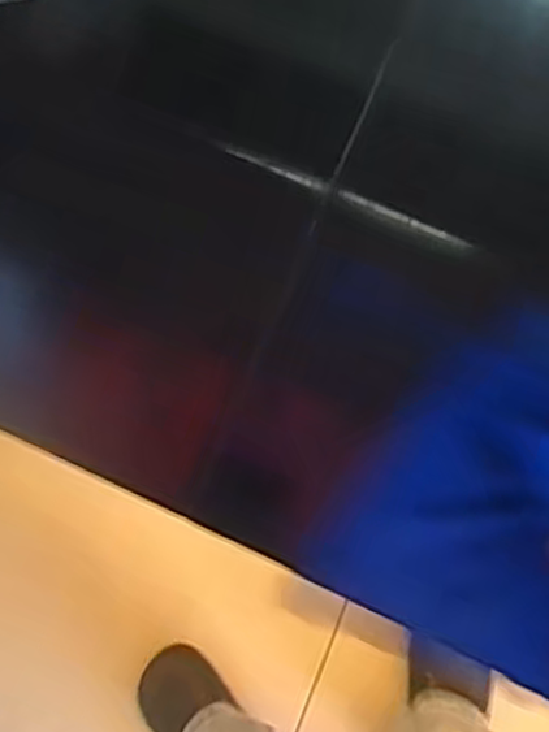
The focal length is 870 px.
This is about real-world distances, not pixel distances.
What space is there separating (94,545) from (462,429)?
115.2 cm

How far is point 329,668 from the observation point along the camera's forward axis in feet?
4.253

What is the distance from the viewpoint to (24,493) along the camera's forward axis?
4.634ft

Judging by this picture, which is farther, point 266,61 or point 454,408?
point 266,61

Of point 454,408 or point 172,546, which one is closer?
point 454,408

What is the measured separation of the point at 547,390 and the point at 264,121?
14.53 inches

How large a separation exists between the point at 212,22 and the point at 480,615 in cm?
45.6

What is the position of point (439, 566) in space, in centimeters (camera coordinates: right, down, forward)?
(7.4, 8.8, 41.6)

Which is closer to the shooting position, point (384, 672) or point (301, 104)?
point (301, 104)

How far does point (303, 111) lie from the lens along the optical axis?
2.343 feet

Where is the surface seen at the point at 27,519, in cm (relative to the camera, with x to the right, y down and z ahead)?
(-39.7, 23.9, 142.7)

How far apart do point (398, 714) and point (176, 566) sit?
43.1 cm

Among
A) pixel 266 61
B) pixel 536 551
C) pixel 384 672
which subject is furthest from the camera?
pixel 384 672

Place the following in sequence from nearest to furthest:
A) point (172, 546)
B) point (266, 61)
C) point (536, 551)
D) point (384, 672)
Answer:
1. point (536, 551)
2. point (266, 61)
3. point (384, 672)
4. point (172, 546)

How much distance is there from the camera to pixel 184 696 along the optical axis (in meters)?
1.279

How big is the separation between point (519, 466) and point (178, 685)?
3.155ft

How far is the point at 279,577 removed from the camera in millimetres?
1372

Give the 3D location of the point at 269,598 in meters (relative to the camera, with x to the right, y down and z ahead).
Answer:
(-0.010, 0.343, 1.384)

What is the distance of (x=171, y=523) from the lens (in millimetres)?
1478

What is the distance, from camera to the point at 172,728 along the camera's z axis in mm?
1269

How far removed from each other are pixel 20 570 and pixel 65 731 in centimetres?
28.8

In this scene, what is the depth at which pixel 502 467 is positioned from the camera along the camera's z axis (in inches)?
16.73

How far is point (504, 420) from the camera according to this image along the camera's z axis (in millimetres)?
428
